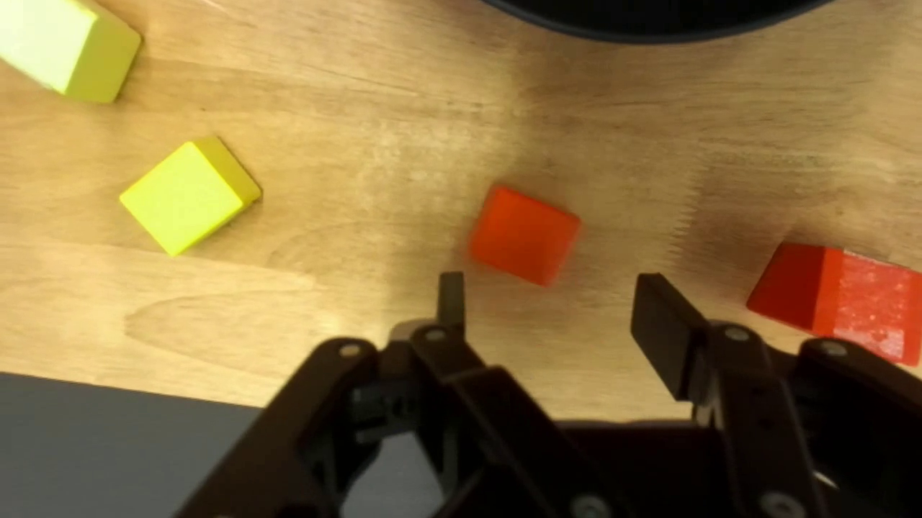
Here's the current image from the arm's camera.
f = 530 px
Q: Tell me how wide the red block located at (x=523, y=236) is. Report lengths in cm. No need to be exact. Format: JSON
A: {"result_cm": 3}
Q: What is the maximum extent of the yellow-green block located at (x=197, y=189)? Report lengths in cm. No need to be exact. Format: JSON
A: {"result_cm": 4}
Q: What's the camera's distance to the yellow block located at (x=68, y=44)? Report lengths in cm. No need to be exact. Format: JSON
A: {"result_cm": 16}
